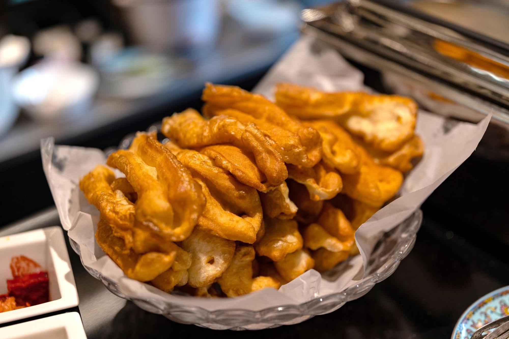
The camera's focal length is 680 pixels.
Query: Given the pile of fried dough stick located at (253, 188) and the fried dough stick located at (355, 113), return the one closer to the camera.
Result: the pile of fried dough stick
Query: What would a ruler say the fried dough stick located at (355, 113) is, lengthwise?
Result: 11.0 centimeters
